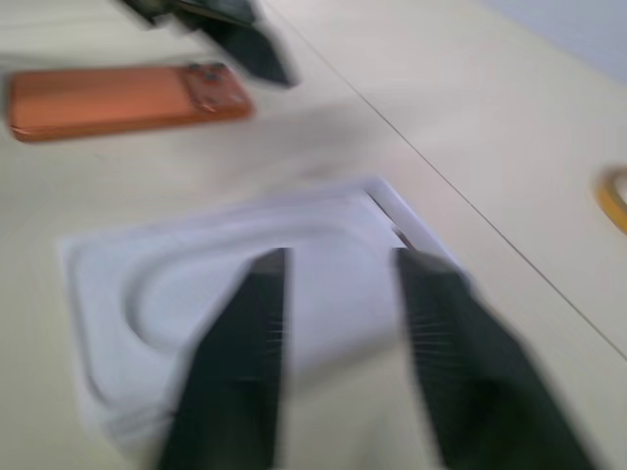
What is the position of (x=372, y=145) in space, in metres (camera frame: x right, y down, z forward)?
(0.051, -0.071, 0.307)

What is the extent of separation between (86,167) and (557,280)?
0.303m

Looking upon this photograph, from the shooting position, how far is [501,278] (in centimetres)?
23.4

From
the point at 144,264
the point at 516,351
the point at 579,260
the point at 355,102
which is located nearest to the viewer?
the point at 516,351

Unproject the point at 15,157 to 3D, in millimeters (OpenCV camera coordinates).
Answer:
(-179, -48, 234)

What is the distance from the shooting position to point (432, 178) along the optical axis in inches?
11.43

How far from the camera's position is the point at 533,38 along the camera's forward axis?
554 millimetres

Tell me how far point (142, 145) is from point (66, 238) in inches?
3.52

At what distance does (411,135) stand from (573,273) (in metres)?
0.160

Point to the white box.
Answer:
[186, 284]

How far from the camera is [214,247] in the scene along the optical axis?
0.212 meters

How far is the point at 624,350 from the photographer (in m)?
0.213

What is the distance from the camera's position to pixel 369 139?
0.312m

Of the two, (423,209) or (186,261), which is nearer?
(186,261)

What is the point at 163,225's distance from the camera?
0.707ft

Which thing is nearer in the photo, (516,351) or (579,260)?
(516,351)

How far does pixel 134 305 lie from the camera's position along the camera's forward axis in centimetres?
18.0

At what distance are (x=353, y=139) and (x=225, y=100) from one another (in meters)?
0.103
